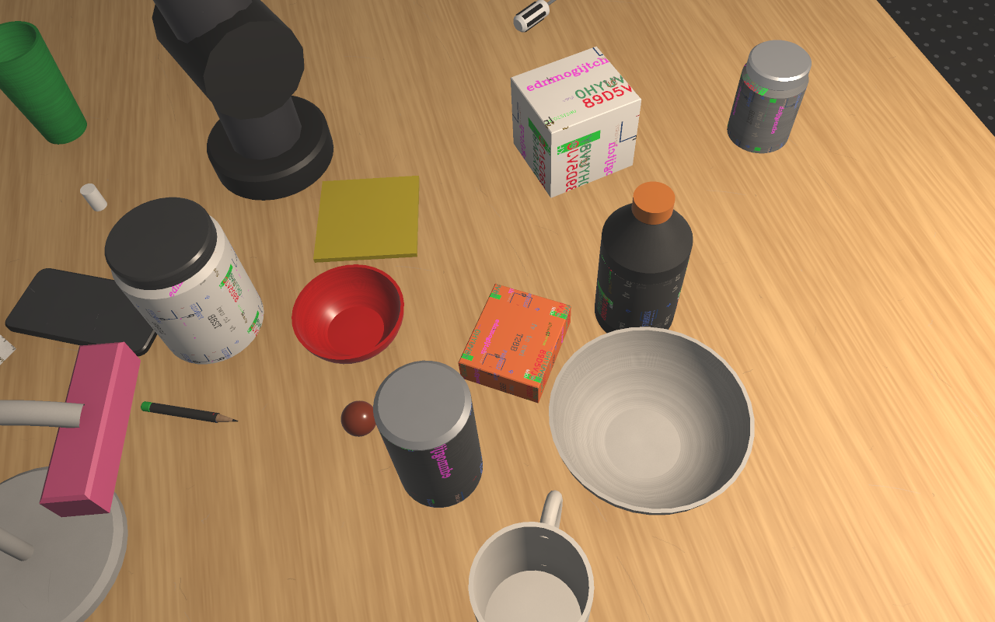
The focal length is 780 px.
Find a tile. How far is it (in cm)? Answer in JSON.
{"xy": [368, 219], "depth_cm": 75.6}
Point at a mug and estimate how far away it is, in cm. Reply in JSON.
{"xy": [532, 573], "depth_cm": 57.0}
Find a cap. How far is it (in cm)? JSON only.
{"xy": [93, 197], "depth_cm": 77.1}
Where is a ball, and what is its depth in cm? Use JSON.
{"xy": [358, 418], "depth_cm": 61.8}
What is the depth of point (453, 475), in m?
0.554
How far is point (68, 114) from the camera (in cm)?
82.1
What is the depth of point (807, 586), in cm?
55.9
